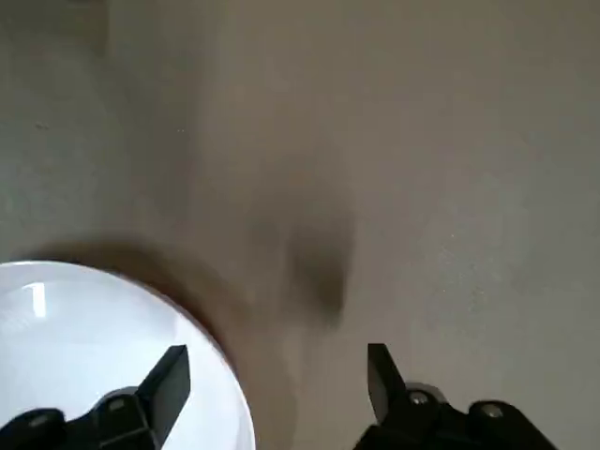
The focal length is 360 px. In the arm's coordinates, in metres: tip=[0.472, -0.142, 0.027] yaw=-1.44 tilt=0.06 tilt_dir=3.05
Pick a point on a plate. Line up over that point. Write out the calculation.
Plate: pixel (84, 332)
Going straight down, the gripper lands at: (284, 328)
Offset right in the image ≈ -0.100 m
Offset up in the image ≈ -0.002 m
Image right, in the arm's axes = (cos(yaw), sin(yaw)) = (cos(-1.44), sin(-1.44)) = (0.130, -0.991)
Image up, in the arm's axes = (-sin(yaw), cos(yaw)) = (0.991, 0.130)
Move = offset right × image right + offset up × image up = -0.100 × (0.130, -0.991) + (-0.002) × (0.991, 0.130) = (-0.015, 0.099) m
New position = tip + move = (0.472, -0.142) + (-0.015, 0.099) = (0.457, -0.043) m
Distance to move = √((-0.015)² + 0.099²) = 0.100 m
Lined up to begin with (within 0.02 m)? 0.100 ≥ 0.02, so no
